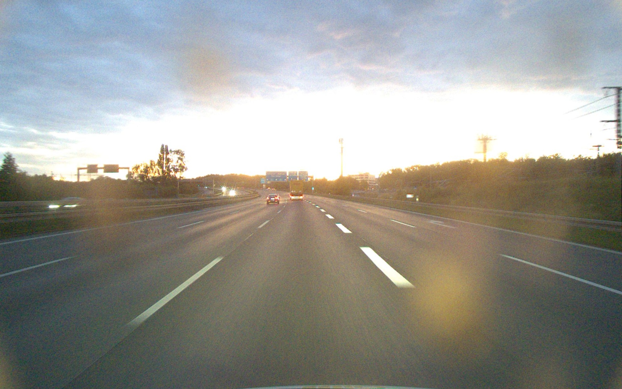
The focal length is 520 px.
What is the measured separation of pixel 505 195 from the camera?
3578cm

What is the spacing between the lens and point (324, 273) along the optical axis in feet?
33.9

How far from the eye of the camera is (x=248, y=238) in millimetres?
18678

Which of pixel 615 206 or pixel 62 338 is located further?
pixel 615 206

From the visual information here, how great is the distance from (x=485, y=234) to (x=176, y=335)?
16.7 m

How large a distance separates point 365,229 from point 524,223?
724 cm

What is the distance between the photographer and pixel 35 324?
6310mm

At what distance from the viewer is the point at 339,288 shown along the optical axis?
28.6 feet

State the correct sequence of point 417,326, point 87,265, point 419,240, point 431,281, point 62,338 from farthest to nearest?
point 419,240
point 87,265
point 431,281
point 417,326
point 62,338

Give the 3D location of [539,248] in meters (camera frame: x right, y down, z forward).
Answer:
(6.44, 1.58, 15.08)

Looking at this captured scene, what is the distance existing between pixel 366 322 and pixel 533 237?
14615mm

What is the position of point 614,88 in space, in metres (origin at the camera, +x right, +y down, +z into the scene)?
(29.59, -9.72, 51.90)

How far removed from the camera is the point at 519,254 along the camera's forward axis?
13.7 m

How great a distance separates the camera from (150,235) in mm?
19818

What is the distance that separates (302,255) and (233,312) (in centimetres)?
649

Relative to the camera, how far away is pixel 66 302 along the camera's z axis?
7.55m

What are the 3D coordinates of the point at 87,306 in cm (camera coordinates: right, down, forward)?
(-315, 152, 720)

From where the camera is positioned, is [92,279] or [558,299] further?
[92,279]

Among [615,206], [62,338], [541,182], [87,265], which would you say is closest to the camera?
[62,338]

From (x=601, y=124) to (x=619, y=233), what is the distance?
133 ft

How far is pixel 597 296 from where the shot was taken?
8095 millimetres

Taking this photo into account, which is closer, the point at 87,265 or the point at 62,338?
the point at 62,338

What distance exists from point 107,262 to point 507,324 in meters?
9.20
